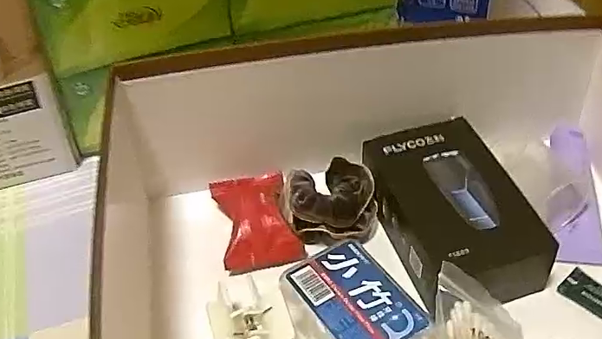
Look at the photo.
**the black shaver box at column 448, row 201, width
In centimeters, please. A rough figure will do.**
Close to 9 cm.

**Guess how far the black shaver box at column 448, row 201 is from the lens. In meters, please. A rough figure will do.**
Around 0.39 m.

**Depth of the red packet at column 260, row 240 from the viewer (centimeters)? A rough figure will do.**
41 cm or so.

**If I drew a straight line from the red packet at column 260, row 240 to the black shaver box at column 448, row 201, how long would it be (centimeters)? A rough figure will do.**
Roughly 12 cm in a straight line.

